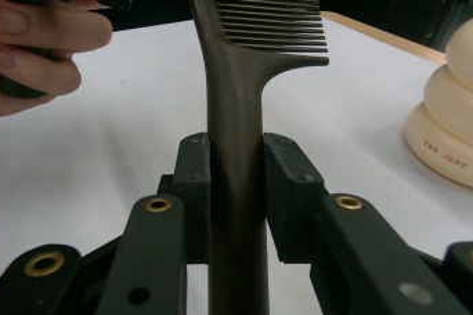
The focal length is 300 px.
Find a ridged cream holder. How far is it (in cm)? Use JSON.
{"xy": [457, 122], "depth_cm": 20.3}
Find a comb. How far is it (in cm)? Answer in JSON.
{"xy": [260, 35], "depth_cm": 9.5}
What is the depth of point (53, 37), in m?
0.146
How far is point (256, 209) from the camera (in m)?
0.087
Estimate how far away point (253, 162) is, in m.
0.086
